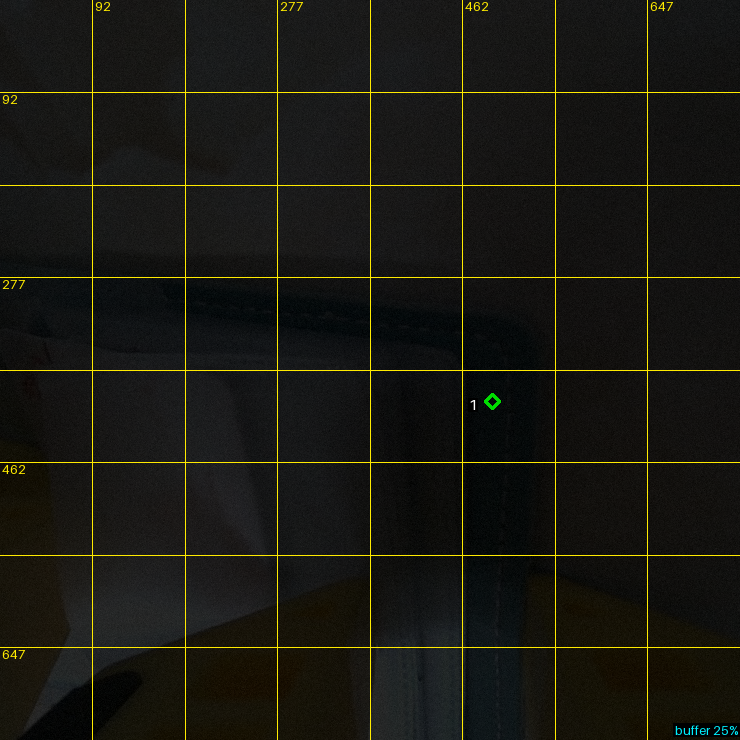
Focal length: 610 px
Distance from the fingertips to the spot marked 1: 4 centimeters.
